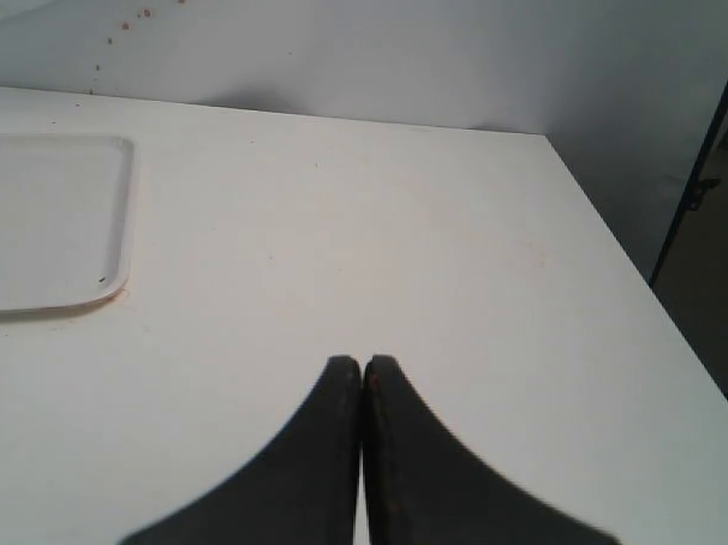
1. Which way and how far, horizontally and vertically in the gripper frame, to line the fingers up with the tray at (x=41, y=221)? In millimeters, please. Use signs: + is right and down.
[-239, 59]
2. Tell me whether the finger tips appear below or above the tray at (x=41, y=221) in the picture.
below
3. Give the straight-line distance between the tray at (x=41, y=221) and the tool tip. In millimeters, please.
427
